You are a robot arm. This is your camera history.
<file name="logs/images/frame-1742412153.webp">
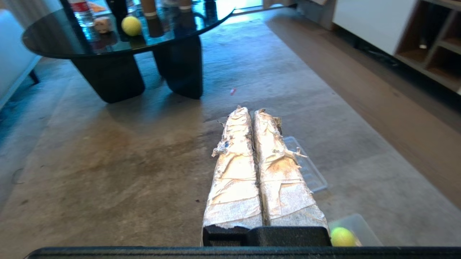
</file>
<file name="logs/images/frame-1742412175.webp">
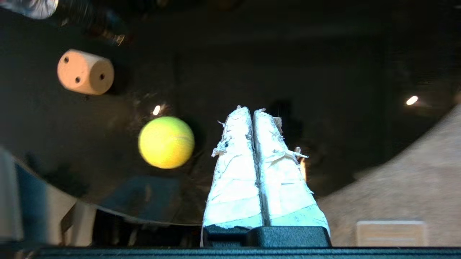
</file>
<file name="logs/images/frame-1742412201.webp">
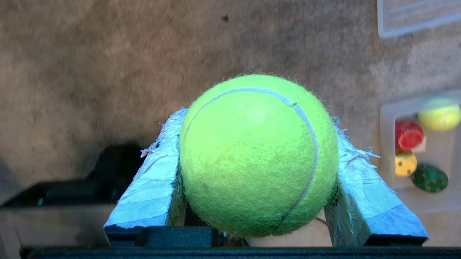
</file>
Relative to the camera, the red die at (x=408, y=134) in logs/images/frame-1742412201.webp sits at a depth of 0.488 meters.
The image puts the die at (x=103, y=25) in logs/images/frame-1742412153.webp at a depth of 0.891 meters.
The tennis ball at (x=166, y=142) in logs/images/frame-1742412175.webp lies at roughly 0.268 meters from the camera.
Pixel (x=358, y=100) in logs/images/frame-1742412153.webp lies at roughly 1.204 meters from the camera.
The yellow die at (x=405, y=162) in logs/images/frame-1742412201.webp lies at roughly 0.517 meters from the camera.
